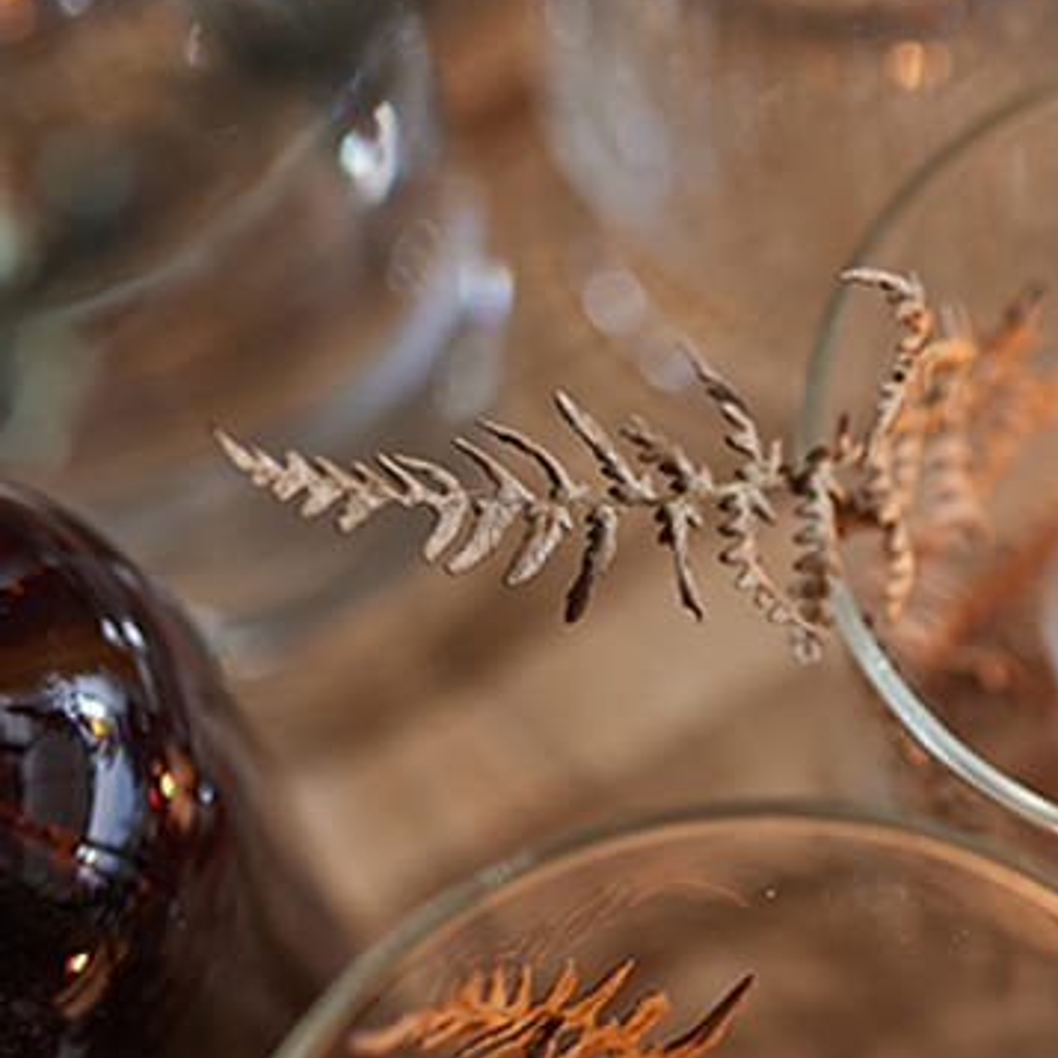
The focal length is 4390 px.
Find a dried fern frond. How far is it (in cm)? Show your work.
Location: (632, 490)
Opposite edges: (253, 484), (893, 490)
Size in pixels = √((893 - 253)² + (490 - 484)²) = 640 px
Physical size ≈ 5.2 cm
Depth = focal length × physical size / size in pixels = 4390 × 5.2 / 640 = 35.7 cm
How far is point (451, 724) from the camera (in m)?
0.479
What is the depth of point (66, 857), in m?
0.374
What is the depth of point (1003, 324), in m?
0.424
